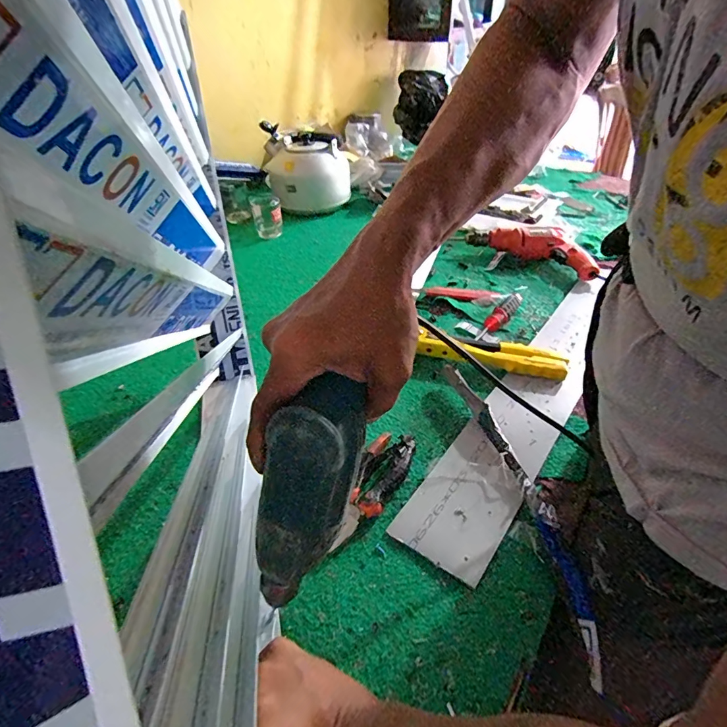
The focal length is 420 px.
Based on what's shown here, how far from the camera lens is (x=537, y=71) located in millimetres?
290

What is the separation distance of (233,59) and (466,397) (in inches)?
50.02

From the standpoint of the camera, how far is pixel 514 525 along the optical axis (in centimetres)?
44.1

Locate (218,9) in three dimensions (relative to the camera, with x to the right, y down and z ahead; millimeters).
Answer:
(-393, -963, 1148)

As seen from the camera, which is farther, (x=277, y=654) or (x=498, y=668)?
(x=498, y=668)

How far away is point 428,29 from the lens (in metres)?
1.588

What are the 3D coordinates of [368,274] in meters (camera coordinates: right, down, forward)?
(0.003, -0.053, 0.251)

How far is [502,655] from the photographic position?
0.356 meters

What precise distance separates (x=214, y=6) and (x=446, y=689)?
1.535m

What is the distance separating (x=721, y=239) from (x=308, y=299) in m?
0.198

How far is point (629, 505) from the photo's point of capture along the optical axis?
14.58 inches

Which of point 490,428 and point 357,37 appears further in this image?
point 357,37

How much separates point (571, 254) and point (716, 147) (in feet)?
2.428

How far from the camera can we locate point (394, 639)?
14.49 inches

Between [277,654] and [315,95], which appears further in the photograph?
[315,95]

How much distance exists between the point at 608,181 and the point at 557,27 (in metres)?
1.158

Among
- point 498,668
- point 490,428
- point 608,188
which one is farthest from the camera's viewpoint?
point 608,188

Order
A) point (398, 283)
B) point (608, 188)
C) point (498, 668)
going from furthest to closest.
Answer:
1. point (608, 188)
2. point (498, 668)
3. point (398, 283)

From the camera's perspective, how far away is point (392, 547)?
1.417ft

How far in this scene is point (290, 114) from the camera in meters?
1.448

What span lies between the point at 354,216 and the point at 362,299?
92.4 centimetres

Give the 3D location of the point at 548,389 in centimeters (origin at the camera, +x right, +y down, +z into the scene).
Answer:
(25.9, 3.6, 58.9)

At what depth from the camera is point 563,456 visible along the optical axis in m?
0.516
